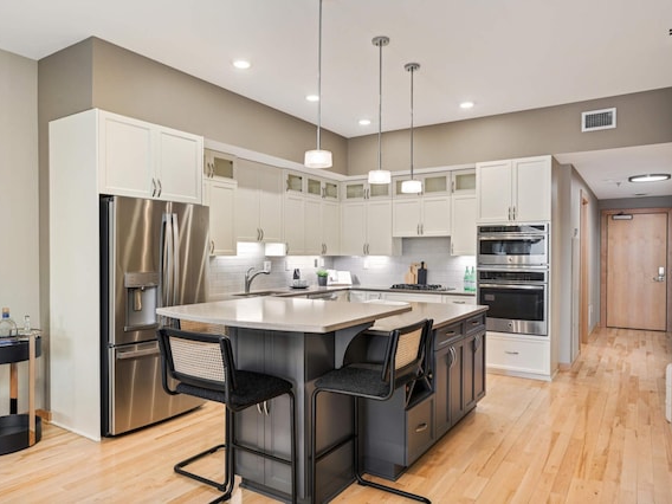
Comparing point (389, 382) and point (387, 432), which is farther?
point (387, 432)

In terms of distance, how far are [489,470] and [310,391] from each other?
4.41ft

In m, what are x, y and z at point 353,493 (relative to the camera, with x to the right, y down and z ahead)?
(0.10, 1.35, 2.70)

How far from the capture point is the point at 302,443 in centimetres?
249

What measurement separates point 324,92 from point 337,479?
3.46 meters

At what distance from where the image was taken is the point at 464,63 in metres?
3.98

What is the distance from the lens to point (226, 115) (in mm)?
4645

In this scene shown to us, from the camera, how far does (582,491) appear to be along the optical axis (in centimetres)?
275

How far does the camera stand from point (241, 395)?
2.27m

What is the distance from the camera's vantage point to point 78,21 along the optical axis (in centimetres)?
326

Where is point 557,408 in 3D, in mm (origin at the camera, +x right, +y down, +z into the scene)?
(1920, 1357, 4217)

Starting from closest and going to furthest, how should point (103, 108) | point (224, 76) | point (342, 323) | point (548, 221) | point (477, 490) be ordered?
point (342, 323) → point (477, 490) → point (103, 108) → point (224, 76) → point (548, 221)

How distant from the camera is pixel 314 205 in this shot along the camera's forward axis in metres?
6.24

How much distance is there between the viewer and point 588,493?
2.73 metres

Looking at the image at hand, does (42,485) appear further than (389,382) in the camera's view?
Yes

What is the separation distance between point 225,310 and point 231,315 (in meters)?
0.22

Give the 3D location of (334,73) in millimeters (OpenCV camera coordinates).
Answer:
(-16, -1542, 4203)

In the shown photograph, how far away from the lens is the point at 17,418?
3520mm

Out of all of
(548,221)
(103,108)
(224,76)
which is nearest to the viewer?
(103,108)

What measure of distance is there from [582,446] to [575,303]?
3037 mm

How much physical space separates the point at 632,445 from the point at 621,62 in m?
2.95

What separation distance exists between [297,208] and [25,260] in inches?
117

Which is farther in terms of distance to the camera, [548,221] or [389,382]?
[548,221]
